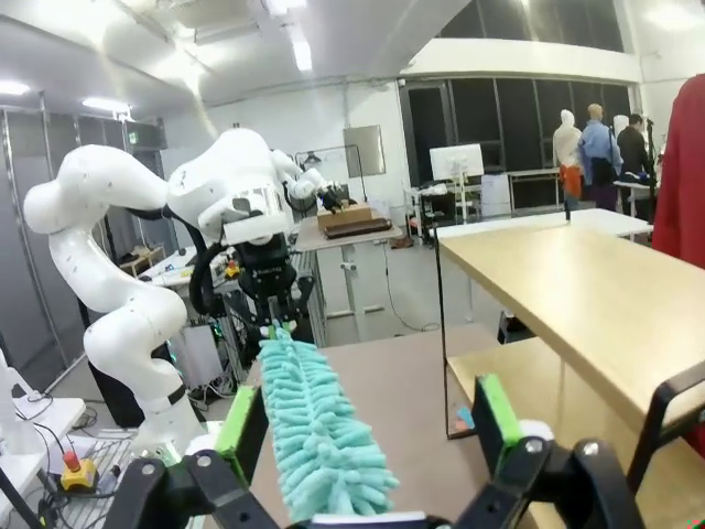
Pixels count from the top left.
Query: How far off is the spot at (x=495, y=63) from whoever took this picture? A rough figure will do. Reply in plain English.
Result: 4.9 m or so.
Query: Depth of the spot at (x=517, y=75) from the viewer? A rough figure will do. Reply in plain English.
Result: I'd say 5.1 m.
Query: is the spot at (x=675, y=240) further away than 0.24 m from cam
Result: yes
